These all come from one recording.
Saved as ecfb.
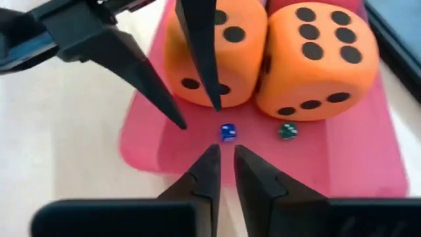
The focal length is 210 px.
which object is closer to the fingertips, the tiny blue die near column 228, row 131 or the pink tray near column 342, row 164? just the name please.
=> tiny blue die
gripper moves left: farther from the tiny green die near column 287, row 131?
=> Yes
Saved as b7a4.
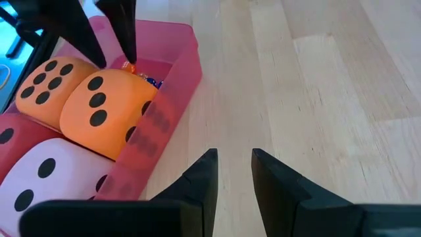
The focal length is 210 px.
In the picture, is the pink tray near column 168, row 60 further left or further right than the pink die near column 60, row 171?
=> right
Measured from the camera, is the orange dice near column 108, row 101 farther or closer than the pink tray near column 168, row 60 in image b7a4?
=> closer
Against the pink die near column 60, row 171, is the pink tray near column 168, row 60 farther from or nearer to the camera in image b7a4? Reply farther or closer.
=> farther
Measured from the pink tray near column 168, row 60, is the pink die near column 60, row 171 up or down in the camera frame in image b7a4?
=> down
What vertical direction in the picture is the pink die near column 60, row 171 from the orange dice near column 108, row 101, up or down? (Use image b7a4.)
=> down
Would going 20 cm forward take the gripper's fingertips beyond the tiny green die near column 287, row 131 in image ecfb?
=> Yes
